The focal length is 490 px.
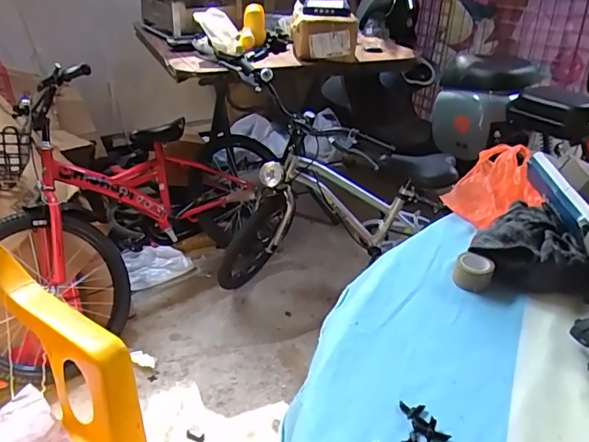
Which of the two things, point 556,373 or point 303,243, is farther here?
point 303,243

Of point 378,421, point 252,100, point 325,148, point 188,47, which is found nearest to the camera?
point 378,421

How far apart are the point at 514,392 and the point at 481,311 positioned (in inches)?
4.01

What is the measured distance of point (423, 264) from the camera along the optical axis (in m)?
0.558

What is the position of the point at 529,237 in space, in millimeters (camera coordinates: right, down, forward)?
(252, 17, 534)

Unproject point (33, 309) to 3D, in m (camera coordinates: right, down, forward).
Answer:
(-0.435, 0.147, 0.796)

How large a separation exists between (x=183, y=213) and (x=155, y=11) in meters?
0.999

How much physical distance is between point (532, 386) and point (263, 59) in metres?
1.512

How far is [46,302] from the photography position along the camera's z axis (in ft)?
2.663

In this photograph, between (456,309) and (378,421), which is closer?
(378,421)

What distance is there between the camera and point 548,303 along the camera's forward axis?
0.501 metres

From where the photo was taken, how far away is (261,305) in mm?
1797

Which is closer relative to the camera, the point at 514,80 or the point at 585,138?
the point at 585,138

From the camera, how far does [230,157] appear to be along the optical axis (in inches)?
102.17

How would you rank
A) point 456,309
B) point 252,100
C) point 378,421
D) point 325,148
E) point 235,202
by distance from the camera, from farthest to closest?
point 325,148 > point 252,100 > point 235,202 > point 456,309 > point 378,421

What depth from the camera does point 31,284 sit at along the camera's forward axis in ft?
2.705

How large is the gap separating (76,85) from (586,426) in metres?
2.551

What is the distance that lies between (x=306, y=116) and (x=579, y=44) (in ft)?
5.836

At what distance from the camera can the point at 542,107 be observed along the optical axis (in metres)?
1.901

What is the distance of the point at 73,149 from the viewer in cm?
210.2

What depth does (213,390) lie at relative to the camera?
145.1 cm

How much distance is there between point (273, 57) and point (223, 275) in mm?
809

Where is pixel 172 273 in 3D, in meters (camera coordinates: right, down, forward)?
(-0.494, 0.210, 1.950)
